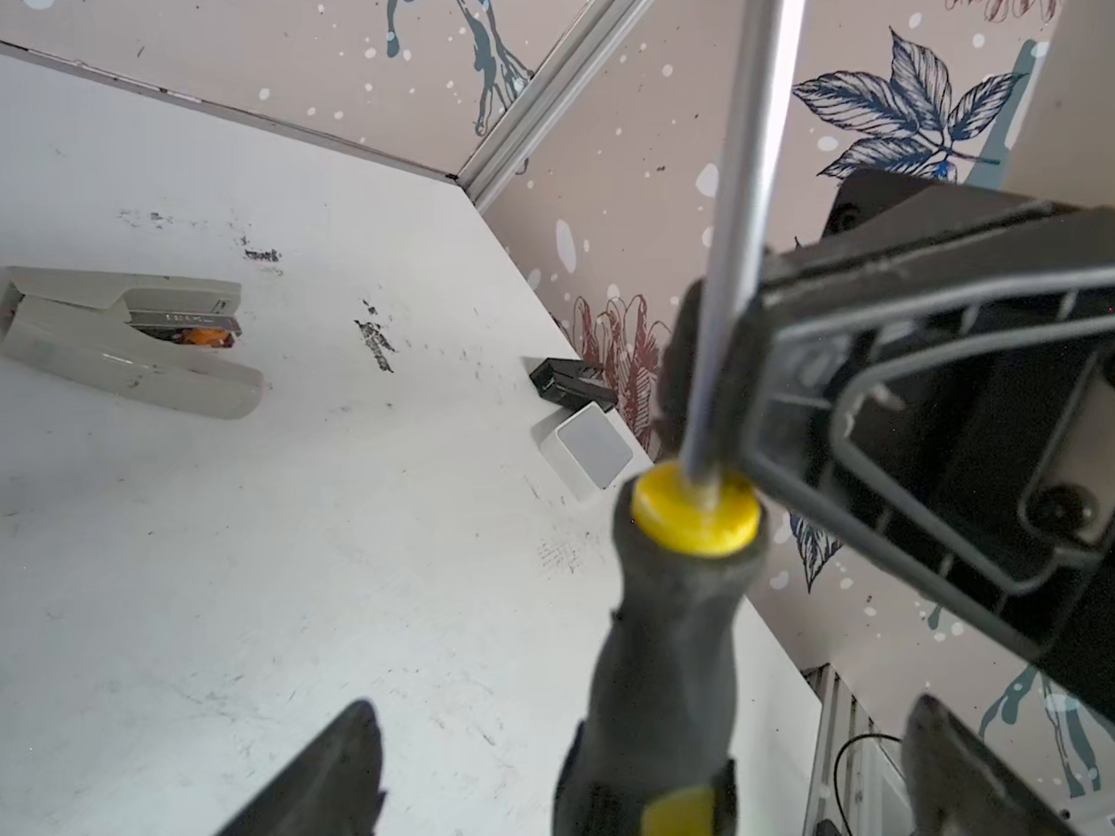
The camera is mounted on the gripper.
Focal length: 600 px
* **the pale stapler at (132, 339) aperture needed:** 5.9 cm
